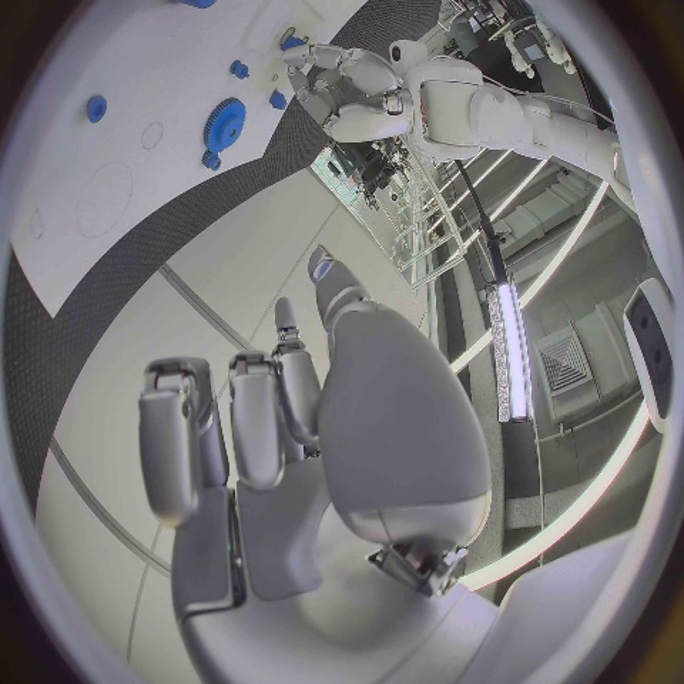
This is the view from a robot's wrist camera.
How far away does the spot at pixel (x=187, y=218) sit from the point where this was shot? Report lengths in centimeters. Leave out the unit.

22.5

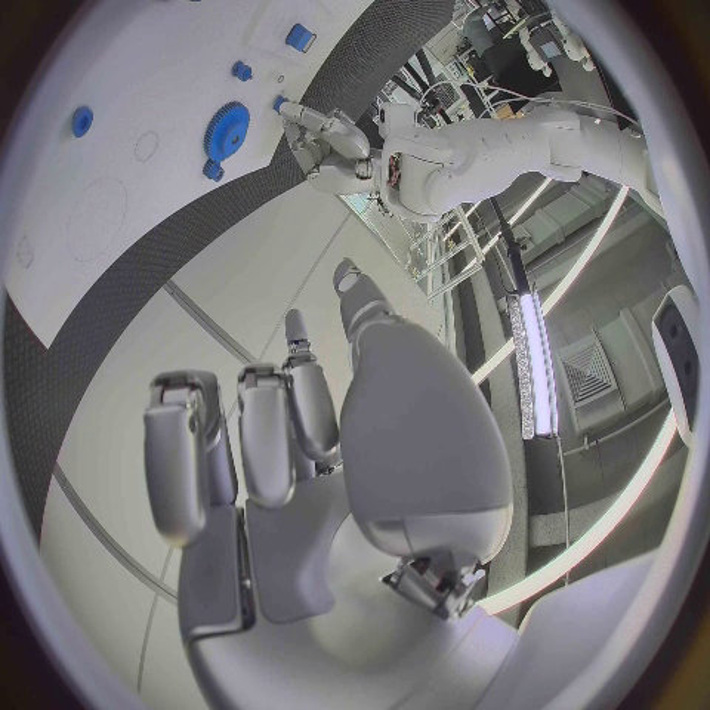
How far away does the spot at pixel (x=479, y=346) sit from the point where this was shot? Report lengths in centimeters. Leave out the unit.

219.3

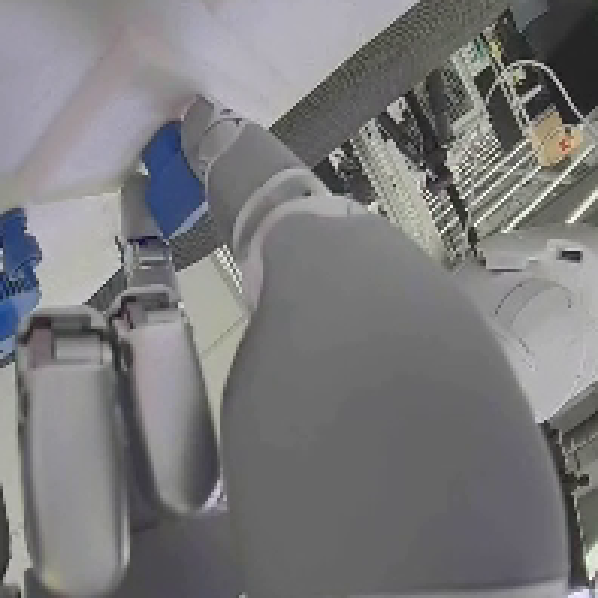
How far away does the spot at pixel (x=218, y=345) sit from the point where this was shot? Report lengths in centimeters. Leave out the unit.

124.4

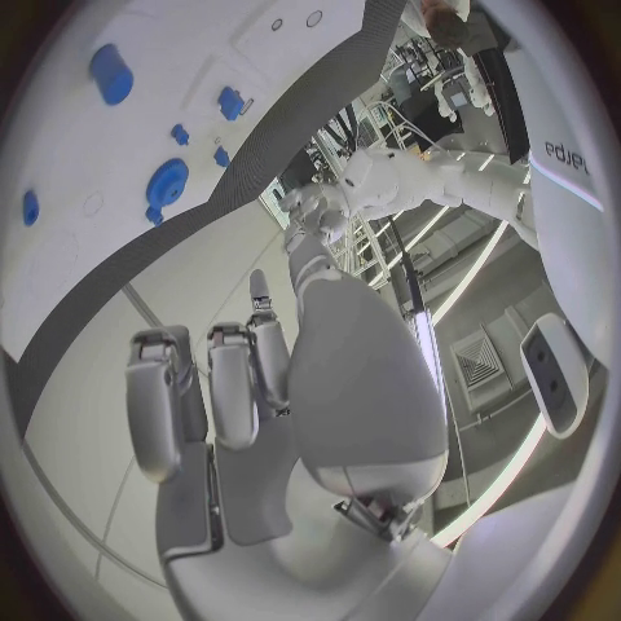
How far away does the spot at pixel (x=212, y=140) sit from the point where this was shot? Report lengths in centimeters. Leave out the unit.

17.2

